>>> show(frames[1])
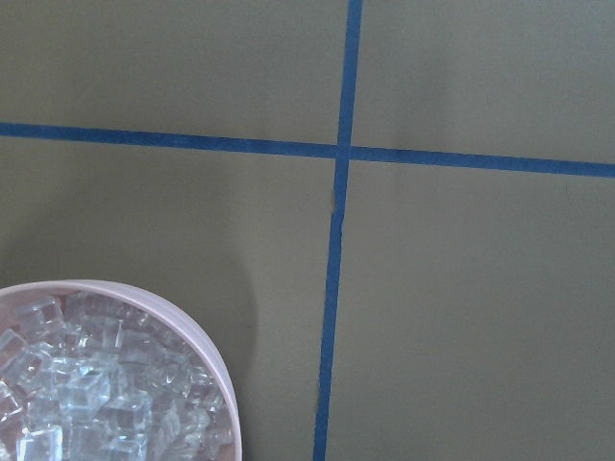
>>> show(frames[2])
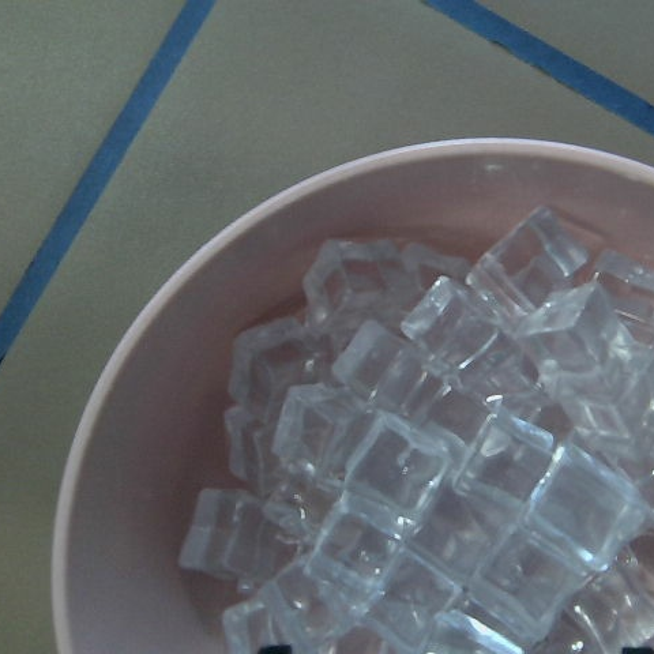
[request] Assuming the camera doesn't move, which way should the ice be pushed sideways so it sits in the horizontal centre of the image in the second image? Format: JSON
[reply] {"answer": "left"}
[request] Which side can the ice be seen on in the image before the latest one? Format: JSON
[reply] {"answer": "left"}
